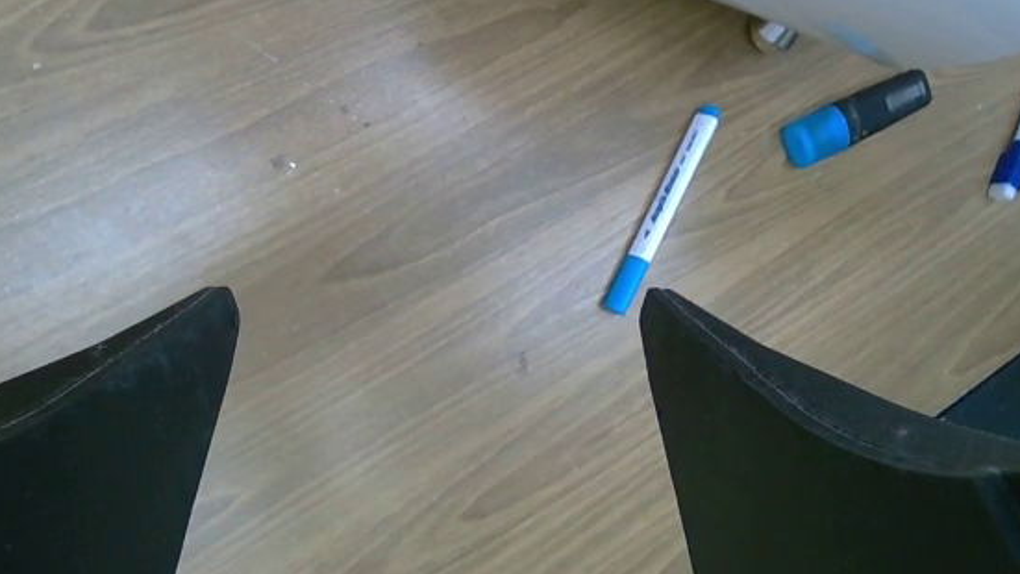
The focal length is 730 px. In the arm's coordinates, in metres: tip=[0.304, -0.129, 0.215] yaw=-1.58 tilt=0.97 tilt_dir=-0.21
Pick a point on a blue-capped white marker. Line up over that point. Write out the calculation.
Blue-capped white marker: pixel (695, 143)
Spot straight below the gripper: (336, 279)
Error right in the image ≈ 0.186 m
Error up in the image ≈ 0.071 m
Image right, in the arm's axes = (cos(yaw), sin(yaw)) = (cos(-1.58), sin(-1.58)) = (-0.009, -1.000)
Image up, in the arm's axes = (-sin(yaw), cos(yaw)) = (1.000, -0.009)
Move = error right * image right + error up * image up = 0.186 * (-0.009, -1.000) + 0.071 * (1.000, -0.009) = (0.069, -0.187) m
New position = tip + move = (0.304, -0.129) + (0.069, -0.187) = (0.373, -0.316) m
Length of the move = sqrt(0.069^2 + (-0.187)^2) = 0.199 m
Lined up before the move (within 0.02 m)? 0.199 >= 0.02, so no
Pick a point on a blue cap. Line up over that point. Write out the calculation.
Blue cap: pixel (815, 137)
Spot straight below the gripper: (336, 279)
Error right in the image ≈ 0.258 m
Error up in the image ≈ 0.076 m
Image right, in the arm's axes = (cos(yaw), sin(yaw)) = (cos(-1.58), sin(-1.58)) = (-0.009, -1.000)
Image up, in the arm's axes = (-sin(yaw), cos(yaw)) = (1.000, -0.009)
Move = error right * image right + error up * image up = 0.258 * (-0.009, -1.000) + 0.076 * (1.000, -0.009) = (0.074, -0.259) m
New position = tip + move = (0.304, -0.129) + (0.074, -0.259) = (0.378, -0.388) m
Length of the move = sqrt(0.074^2 + (-0.259)^2) = 0.269 m
Lined up before the move (within 0.02 m)? 0.269 >= 0.02, so no
